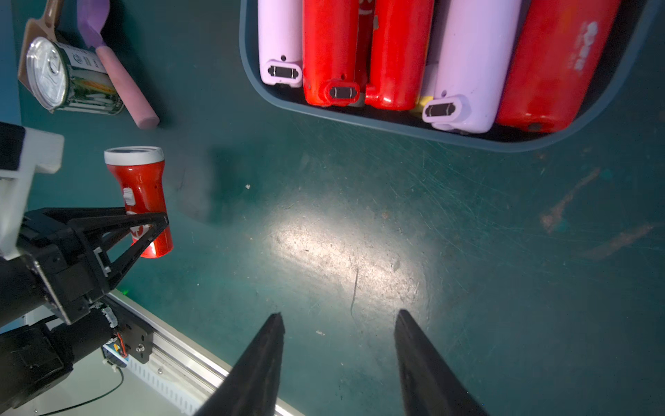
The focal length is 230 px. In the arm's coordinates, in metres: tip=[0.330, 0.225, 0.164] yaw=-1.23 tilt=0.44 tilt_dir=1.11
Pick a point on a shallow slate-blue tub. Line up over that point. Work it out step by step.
Shallow slate-blue tub: at (504, 139)
Going straight down, the gripper lands at: (384, 230)
Error right in the image ≈ 0.078 m
Error up in the image ≈ 0.079 m
Image right, in the arm's axes = (cos(yaw), sin(yaw)) = (cos(-1.23), sin(-1.23)) = (0.334, -0.942)
Image up, in the arm's axes = (-sin(yaw), cos(yaw)) = (0.942, 0.334)
Move = error right * image right + error up * image up = 0.078 * (0.334, -0.942) + 0.079 * (0.942, 0.334) = (0.100, -0.047) m
New position = tip + move = (0.330, 0.225) + (0.100, -0.047) = (0.430, 0.178) m
Distance to move = sqrt(0.100^2 + (-0.047)^2) = 0.110 m
Lined up before moving (within 0.02 m)? 0.110 >= 0.02, so no
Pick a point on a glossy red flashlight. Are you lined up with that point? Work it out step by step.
Glossy red flashlight: at (135, 163)
Going straight down, the gripper lands at: (384, 230)
Error right in the image ≈ -0.243 m
Error up in the image ≈ 0.062 m
Image right, in the arm's axes = (cos(yaw), sin(yaw)) = (cos(-1.23), sin(-1.23)) = (0.334, -0.942)
Image up, in the arm's axes = (-sin(yaw), cos(yaw)) = (0.942, 0.334)
Move = error right * image right + error up * image up = -0.243 * (0.334, -0.942) + 0.062 * (0.942, 0.334) = (-0.023, 0.250) m
New position = tip + move = (0.330, 0.225) + (-0.023, 0.250) = (0.307, 0.475) m
Distance to move = sqrt((-0.023)^2 + 0.250^2) = 0.251 m
Lined up (within 0.02 m)? 0.251 >= 0.02, so no
